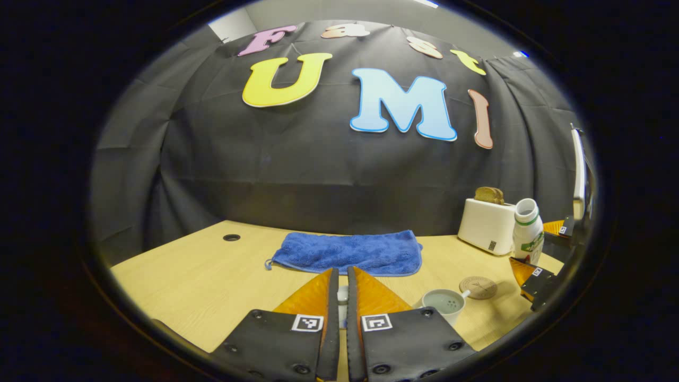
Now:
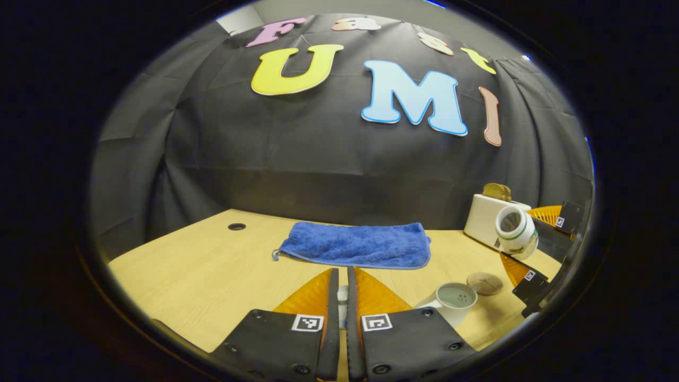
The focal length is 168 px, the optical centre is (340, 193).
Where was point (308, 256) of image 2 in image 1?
[300, 265]
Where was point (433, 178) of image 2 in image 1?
[423, 185]
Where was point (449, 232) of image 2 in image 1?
[442, 237]
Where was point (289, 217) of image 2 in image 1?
[282, 228]
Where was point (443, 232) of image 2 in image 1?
[436, 238]
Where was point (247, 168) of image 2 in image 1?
[241, 179]
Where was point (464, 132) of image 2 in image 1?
[454, 137]
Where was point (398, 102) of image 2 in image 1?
[386, 110]
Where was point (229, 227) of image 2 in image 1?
[224, 238]
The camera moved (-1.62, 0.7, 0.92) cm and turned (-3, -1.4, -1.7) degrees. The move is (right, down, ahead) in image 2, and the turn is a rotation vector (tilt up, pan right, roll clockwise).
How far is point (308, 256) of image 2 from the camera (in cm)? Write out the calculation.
In image 1: (300, 265)
Lens distortion: too large to triangulate
Estimated depth: about 32.2 cm
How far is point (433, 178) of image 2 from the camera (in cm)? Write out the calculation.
In image 1: (423, 185)
Lens distortion: too large to triangulate
Estimated depth: about 49.3 cm
